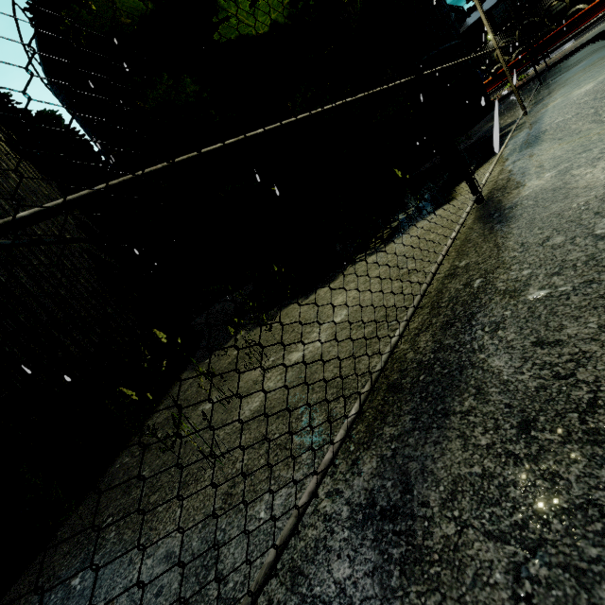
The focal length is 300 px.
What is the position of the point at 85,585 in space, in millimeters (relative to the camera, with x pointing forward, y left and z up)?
(1848, 1325, -1729)

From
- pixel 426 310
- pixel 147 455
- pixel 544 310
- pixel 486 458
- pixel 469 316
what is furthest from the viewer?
pixel 147 455

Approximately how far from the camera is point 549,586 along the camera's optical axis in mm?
752

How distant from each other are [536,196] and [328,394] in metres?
2.55

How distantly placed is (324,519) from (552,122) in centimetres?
622

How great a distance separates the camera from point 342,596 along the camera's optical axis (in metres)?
0.97

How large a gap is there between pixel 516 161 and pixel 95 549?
527cm

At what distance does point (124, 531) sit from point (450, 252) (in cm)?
336

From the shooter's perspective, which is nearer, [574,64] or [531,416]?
[531,416]

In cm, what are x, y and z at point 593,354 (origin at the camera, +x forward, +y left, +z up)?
(119, -114, -20)

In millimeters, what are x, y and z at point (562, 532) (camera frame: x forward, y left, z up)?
(818, -704, -622)

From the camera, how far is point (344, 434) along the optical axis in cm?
143

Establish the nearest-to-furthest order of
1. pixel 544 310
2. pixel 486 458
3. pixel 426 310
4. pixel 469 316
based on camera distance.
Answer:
pixel 486 458 → pixel 544 310 → pixel 469 316 → pixel 426 310

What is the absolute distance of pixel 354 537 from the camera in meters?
1.10

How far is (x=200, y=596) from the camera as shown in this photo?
4.21 feet

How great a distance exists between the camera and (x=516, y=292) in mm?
1739

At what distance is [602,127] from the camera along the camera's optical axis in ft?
11.5

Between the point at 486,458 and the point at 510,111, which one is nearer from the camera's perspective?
the point at 486,458

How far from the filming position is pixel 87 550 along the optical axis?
2191mm

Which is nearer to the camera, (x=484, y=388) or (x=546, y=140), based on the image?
(x=484, y=388)

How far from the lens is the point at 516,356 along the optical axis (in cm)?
137

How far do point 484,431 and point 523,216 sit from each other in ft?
6.97

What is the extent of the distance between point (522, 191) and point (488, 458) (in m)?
2.92
